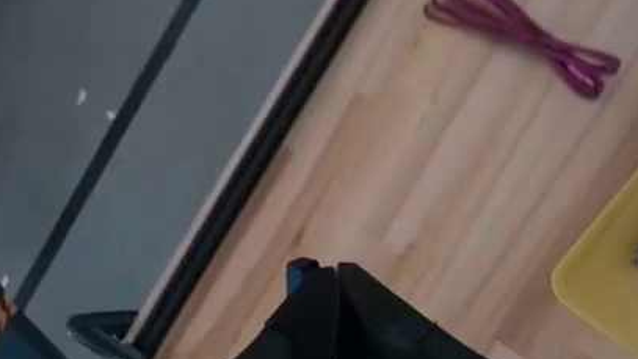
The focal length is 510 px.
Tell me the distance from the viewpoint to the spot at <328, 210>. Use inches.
That's 18.3 inches.

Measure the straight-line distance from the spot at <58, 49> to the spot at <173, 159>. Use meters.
Around 0.725 meters.

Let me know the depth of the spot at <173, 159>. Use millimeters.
Roughly 1563 millimeters.

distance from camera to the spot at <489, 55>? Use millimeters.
Approximately 442 millimeters.

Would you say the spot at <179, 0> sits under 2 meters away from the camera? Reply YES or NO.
YES

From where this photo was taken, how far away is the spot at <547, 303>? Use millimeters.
Its depth is about 386 millimeters.

